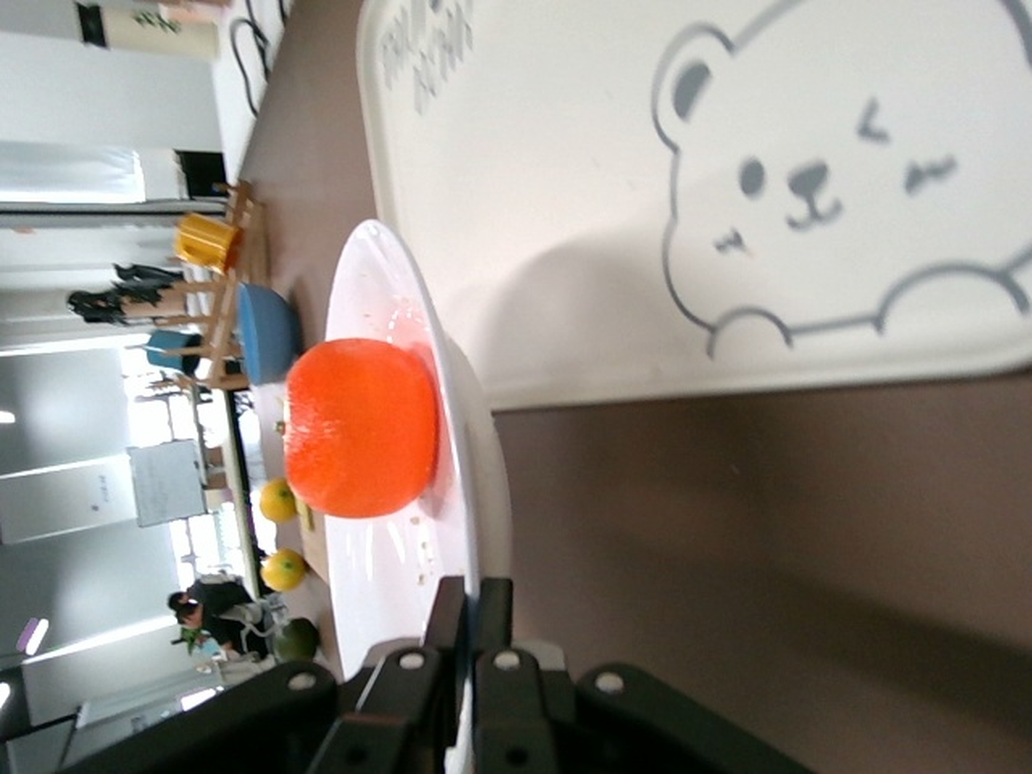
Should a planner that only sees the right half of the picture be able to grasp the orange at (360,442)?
No
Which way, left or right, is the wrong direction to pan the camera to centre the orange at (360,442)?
Right
